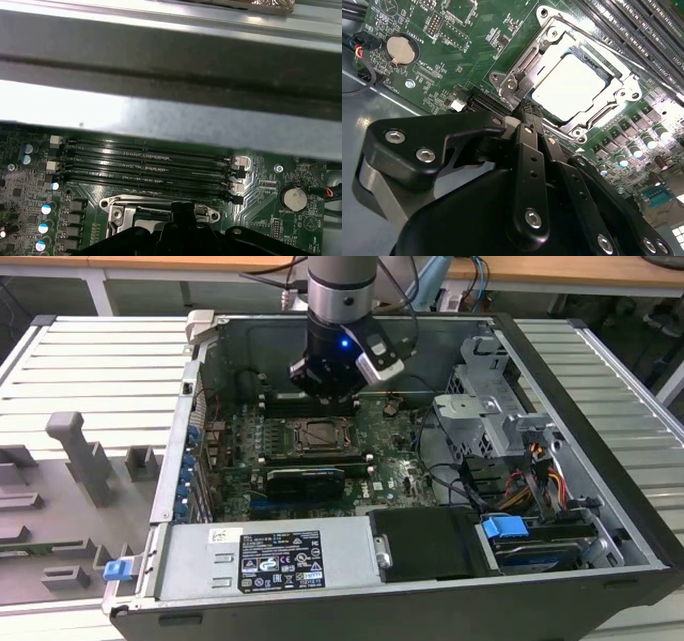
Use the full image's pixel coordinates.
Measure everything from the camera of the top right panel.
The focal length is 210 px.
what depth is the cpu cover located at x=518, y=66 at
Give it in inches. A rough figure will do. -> The depth is 6 in.
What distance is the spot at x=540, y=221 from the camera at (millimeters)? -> Its depth is about 63 mm.
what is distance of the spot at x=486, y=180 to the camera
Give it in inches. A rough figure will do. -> Roughly 3 in.
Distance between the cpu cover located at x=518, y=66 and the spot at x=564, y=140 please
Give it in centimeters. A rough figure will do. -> 8 cm
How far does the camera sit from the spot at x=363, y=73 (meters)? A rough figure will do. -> Close to 0.16 m.
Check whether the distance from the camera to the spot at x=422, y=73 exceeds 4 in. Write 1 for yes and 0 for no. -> 1
